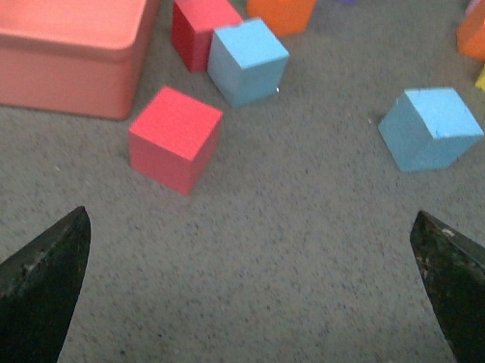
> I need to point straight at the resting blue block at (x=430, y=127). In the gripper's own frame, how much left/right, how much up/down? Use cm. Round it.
right: 19 centimetres / down: 9 centimetres
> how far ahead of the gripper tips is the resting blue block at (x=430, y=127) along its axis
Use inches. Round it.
9 inches
